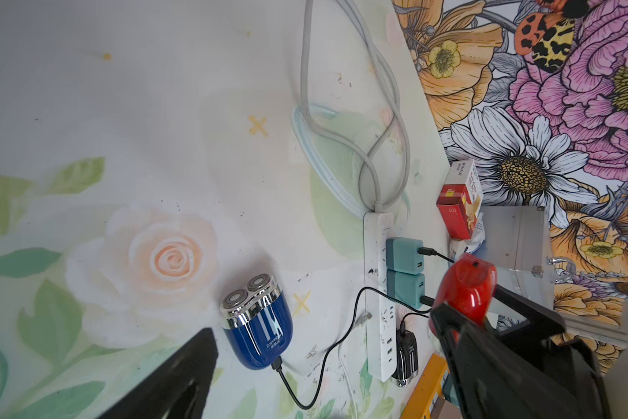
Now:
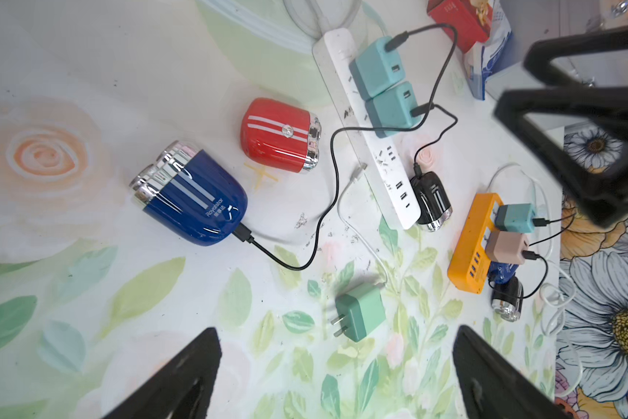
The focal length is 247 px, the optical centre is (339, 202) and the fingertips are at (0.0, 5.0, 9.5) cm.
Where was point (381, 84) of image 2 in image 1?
[407, 269]
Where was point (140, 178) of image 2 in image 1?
[237, 304]
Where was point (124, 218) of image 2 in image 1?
[199, 322]
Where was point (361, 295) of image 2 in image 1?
out of view
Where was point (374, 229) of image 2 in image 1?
[358, 371]
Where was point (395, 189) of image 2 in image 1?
[386, 344]
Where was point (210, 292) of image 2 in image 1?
[226, 408]
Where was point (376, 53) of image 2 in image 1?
[412, 250]
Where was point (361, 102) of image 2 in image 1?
[384, 268]
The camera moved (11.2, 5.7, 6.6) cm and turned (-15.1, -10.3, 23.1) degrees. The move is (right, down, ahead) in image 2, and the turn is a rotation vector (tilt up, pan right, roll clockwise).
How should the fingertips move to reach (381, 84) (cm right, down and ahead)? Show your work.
Match in image 1: (407, 269)
Lens distortion: small
Without the rotation = (407, 269) rotated by (15.1, 10.3, -23.1) degrees = (464, 164)
Parallax in x = 464 - 381 = 83 px
Pixels from centre = 464 - 339 = 125 px
Depth = (focal length · move right - pixels from centre · move ahead) / parallax = (247 · 11.2 - 125 · 6.6) / 83 = (2766.4 - 825) / 83 = 1941.4 / 83 = 23.4 cm
Right of the camera ≈ 4.0 cm
Down from the camera ≈ -10.5 cm
Offset = (right, down, depth) - fingertips = (4.0, -10.5, 23.4) - (0.0, 5.0, 9.5) = (4.0, -15.5, 13.9) cm
Is that point where the fingertips would close? no
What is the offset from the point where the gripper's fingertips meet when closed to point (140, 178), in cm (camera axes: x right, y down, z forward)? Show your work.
Match in image 1: (237, 304)
Lens distortion: small
Without the rotation = (237, 304) rotated by (15.1, 10.3, -23.1) degrees = (321, 252)
Parallax in x = 321 - 140 = 181 px
Pixels from centre = 321 - 339 = -18 px
Depth = (focal length · move right - pixels from centre · move ahead) / parallax = (247 · 11.2 - (-18) · 6.6) / 181 = (2766.4 - (-118.8)) / 181 = 2885.2 / 181 = 15.9 cm
Right of the camera ≈ -12.8 cm
Down from the camera ≈ -1.4 cm
Offset = (right, down, depth) - fingertips = (-12.8, -1.4, 15.9) - (0.0, 5.0, 9.5) = (-12.8, -6.4, 6.4) cm
Is that point where the fingertips would close? no
